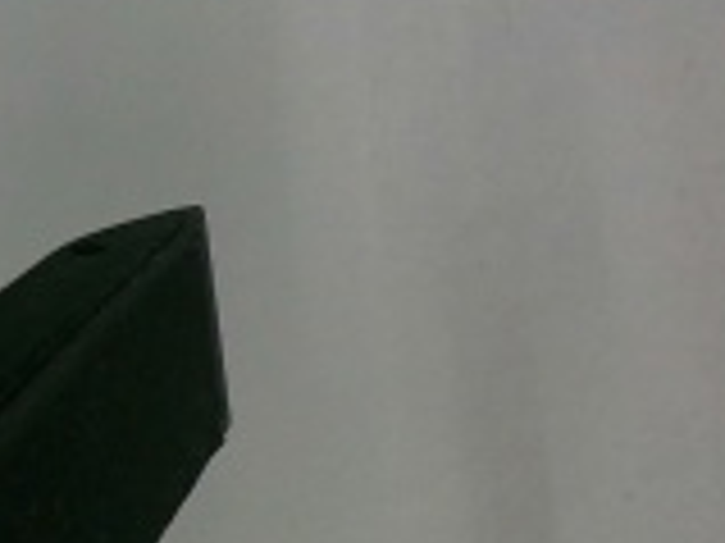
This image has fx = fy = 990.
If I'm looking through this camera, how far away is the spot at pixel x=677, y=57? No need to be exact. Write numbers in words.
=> Two hundred twenty-two millimetres
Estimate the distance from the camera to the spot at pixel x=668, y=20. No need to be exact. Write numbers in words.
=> Two hundred twenty-three millimetres
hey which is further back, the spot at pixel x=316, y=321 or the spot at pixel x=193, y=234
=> The spot at pixel x=316, y=321
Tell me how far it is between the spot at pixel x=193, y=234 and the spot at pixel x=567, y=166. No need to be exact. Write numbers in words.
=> One hundred forty millimetres
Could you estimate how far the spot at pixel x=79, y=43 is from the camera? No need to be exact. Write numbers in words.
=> Two hundred thirty-seven millimetres
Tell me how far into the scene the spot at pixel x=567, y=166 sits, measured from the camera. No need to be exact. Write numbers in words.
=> Two hundred twenty-one millimetres
